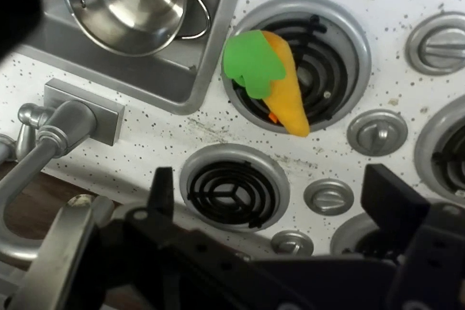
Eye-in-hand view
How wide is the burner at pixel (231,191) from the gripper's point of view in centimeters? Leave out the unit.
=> 10.2
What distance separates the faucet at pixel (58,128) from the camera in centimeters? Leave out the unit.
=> 36.1
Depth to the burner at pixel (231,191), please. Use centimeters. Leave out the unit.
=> 42.2
